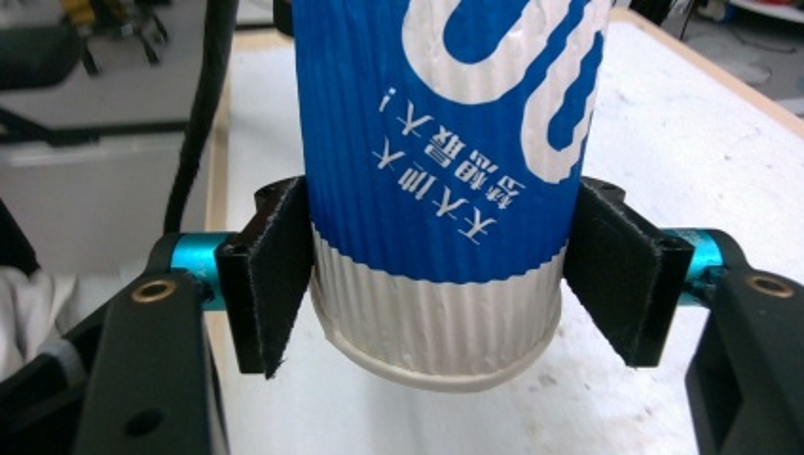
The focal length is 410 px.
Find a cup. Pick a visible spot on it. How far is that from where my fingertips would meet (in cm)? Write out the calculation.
Where the fingertips would meet: pixel (434, 251), depth ≈ 11.2 cm
Cup: pixel (448, 84), depth ≈ 6.8 cm
Forward = object depth − fingertip depth = 6.8 − 11.2 = -4.4 cm
Right of the fingertips ≈ -0.1 cm
Down from the fingertips ≈ -3.0 cm
Total distance = √(forward² + right² + down²) = √((-4.4)² + (-0.1)² + (-3.0)²) = 5.3 cm
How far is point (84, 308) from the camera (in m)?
0.332
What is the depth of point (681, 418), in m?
0.206
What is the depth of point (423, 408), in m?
0.205
